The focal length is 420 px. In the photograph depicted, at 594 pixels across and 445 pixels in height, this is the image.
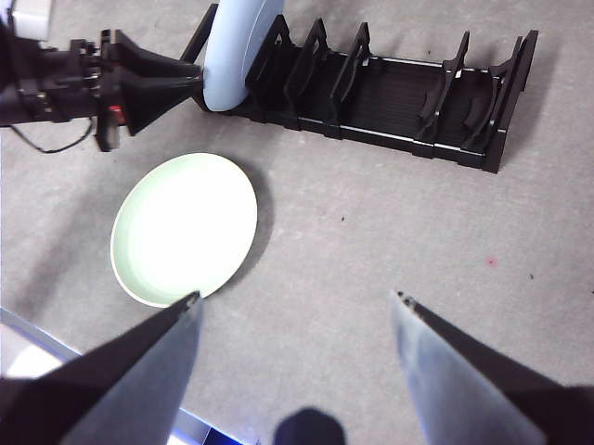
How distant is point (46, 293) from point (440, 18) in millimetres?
627

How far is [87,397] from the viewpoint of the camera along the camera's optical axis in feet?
0.228

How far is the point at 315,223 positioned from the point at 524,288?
0.222 m

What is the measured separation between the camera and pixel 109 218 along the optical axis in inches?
22.71

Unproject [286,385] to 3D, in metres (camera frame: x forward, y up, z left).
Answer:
(0.428, -0.168, 0.018)

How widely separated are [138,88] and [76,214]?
0.956ft

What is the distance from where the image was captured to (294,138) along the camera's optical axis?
53.4 centimetres

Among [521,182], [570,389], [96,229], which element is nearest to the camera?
[570,389]

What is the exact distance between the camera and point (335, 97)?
1.495ft

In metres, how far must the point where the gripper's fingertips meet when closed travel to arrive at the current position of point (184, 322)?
0.040

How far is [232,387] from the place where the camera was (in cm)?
44.4

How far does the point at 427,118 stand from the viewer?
46.7 centimetres

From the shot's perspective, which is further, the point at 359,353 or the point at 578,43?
the point at 578,43

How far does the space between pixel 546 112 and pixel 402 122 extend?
14.8 centimetres

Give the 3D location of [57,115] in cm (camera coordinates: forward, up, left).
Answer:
(37.8, 9.5, 22.2)

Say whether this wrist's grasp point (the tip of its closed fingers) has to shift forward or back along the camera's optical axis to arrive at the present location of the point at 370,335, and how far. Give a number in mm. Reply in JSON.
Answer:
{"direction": "forward", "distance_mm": 286}

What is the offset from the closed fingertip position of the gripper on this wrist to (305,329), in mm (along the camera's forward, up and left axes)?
(308, -89, -2)

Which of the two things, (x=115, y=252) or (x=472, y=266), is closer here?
(x=472, y=266)

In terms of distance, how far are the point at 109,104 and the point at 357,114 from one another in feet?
0.895

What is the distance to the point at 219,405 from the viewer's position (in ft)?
1.447

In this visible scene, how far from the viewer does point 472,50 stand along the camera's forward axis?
1.642 ft

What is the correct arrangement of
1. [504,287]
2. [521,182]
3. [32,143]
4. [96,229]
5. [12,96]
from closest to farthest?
[12,96], [504,287], [521,182], [96,229], [32,143]

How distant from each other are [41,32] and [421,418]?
1.302 ft

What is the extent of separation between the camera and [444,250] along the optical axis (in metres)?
0.428

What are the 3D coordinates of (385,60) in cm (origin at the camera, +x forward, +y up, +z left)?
(50.8, 19.5, -9.8)

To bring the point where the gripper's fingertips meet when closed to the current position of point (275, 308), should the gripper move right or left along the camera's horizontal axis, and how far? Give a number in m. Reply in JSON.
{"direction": "left", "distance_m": 0.032}

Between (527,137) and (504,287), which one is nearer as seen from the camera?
(504,287)
